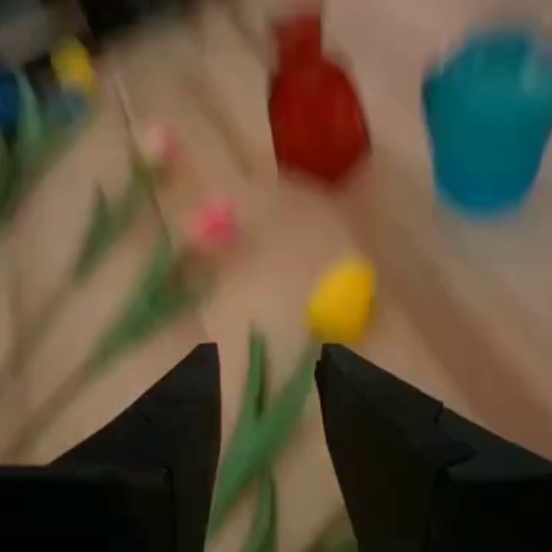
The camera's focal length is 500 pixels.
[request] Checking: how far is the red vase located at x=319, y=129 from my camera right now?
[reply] It's roughly 31.8 centimeters from the lens.
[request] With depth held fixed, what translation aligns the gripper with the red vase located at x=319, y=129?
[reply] Shift it 4.8 centimeters to the right and 3.3 centimeters up.
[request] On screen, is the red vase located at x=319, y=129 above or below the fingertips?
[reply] The red vase located at x=319, y=129 appears above the fingertips in the image.
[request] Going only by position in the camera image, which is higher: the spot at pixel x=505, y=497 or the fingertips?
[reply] The fingertips are higher in the camera image.
